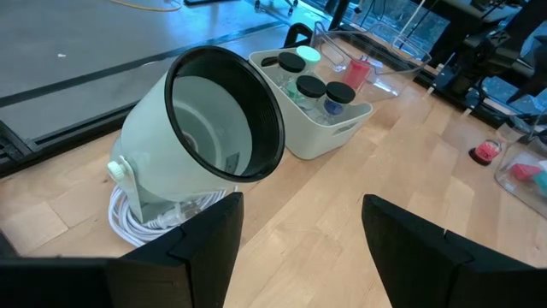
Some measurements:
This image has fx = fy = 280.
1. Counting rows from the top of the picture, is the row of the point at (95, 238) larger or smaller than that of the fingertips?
larger
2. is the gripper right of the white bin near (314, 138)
no
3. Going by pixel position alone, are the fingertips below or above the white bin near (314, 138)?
below
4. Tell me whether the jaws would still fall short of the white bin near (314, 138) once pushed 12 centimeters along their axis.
yes
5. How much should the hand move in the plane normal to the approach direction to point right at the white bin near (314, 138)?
right 4.3 centimeters, down 5.5 centimeters
